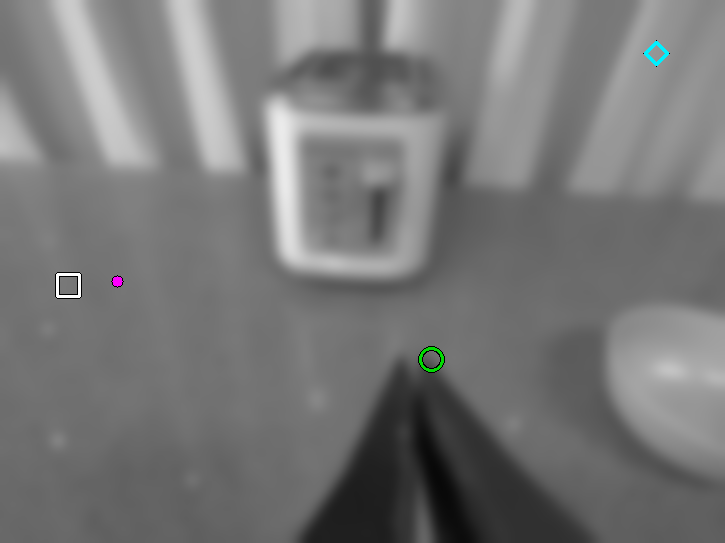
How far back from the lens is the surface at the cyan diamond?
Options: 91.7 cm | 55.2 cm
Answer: 55.2 cm
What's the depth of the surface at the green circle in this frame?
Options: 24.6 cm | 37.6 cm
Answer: 37.6 cm
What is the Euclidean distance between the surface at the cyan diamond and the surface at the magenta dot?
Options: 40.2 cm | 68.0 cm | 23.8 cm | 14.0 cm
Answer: 68.0 cm
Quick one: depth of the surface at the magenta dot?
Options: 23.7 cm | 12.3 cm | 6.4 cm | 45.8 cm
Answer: 45.8 cm
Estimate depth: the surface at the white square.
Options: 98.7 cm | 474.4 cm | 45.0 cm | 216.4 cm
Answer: 45.0 cm
